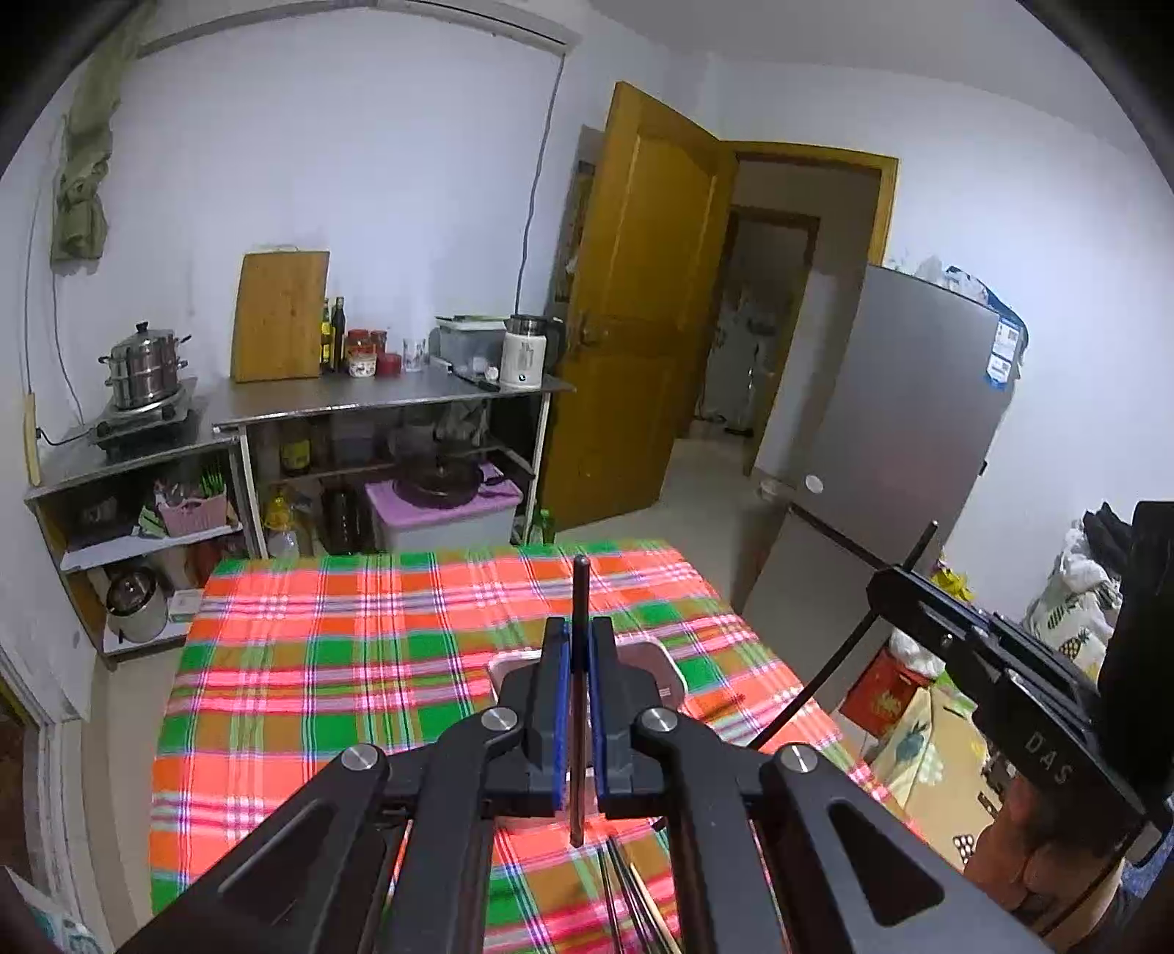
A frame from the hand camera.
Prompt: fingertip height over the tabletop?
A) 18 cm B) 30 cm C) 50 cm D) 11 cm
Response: B)

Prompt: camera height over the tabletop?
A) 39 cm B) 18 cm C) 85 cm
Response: A)

